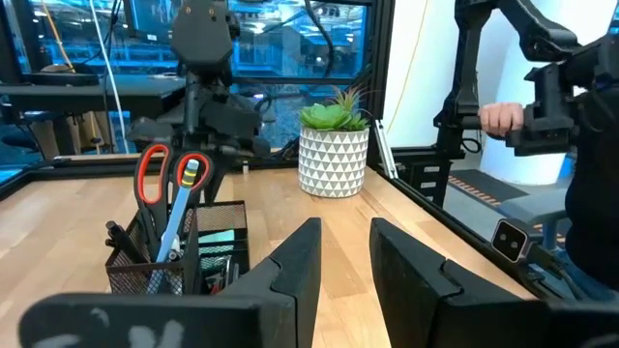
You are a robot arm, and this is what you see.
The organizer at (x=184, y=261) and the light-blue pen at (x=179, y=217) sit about 3.8cm from each other.
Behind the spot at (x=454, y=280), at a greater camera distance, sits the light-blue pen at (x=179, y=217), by 16.2cm.
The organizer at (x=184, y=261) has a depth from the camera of 23.7cm.
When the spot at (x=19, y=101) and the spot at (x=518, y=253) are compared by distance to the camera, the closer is the spot at (x=518, y=253).
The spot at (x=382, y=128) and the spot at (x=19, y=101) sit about 98.6cm from each other.
